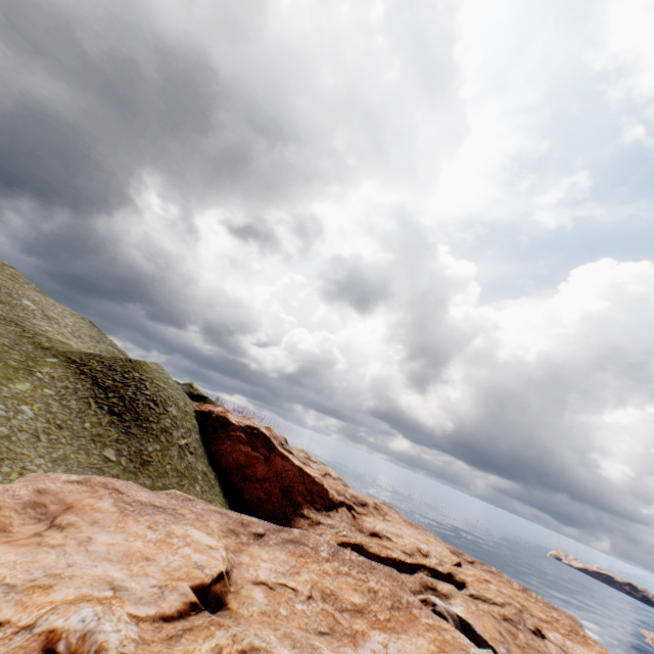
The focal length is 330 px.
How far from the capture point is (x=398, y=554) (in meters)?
41.8

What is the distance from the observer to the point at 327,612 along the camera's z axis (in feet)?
76.6

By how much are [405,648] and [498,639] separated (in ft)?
41.1

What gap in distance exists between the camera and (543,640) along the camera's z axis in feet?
118

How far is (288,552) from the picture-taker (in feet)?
93.5

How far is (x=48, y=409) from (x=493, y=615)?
156 feet

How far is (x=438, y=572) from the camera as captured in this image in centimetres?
4094

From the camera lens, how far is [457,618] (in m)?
28.4

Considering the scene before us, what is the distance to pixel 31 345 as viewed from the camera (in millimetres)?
39406

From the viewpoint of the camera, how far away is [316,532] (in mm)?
41469

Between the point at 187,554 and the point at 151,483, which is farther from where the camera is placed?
the point at 151,483

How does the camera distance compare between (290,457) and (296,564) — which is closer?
(296,564)

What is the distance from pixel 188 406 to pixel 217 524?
2168 centimetres

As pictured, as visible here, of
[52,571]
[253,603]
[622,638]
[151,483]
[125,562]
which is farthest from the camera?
[622,638]

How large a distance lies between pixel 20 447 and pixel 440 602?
3646 centimetres

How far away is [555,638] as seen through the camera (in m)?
45.7

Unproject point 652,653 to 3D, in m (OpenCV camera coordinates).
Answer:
(75.64, 75.88, 76.00)

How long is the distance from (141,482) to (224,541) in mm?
9921

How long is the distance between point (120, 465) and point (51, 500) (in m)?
9.79

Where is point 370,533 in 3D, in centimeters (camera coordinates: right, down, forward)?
(633, 3018, 4769)

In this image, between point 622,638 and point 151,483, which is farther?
point 622,638

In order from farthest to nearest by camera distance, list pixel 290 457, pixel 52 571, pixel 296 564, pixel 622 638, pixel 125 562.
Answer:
pixel 622 638 → pixel 290 457 → pixel 296 564 → pixel 125 562 → pixel 52 571

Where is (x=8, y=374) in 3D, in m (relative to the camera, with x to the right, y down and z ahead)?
(-29.37, 4.38, 30.17)
